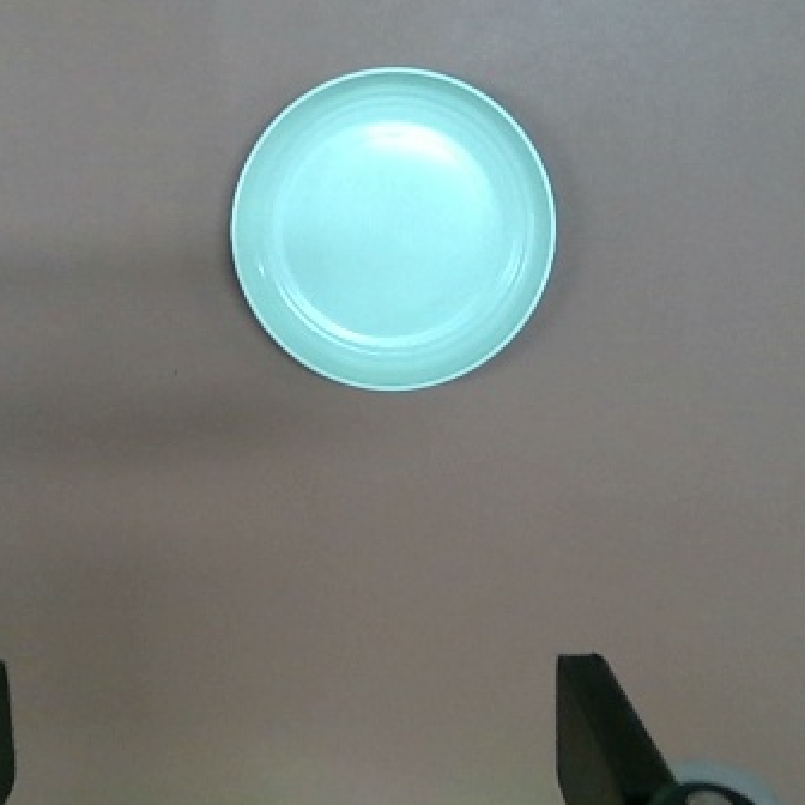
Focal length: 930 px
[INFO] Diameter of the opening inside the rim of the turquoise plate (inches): 7.2 inches
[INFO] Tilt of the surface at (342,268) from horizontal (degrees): 1°
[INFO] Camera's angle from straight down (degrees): 17°
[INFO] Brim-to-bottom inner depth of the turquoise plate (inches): 0.4 inches
